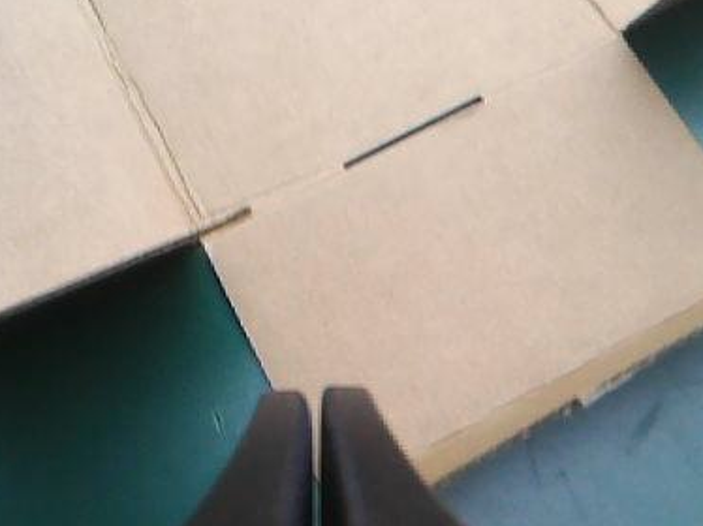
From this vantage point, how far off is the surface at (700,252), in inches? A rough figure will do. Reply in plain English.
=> The distance from the camera to the surface at (700,252) is 13 inches.
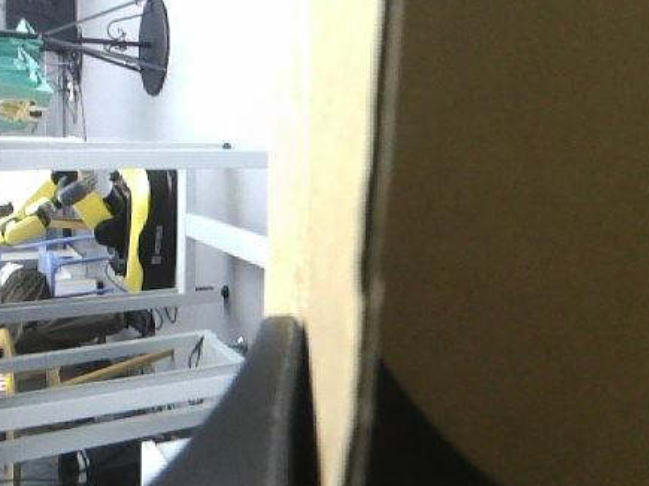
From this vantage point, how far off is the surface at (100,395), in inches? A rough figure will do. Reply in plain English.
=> The distance from the camera to the surface at (100,395) is 72 inches.
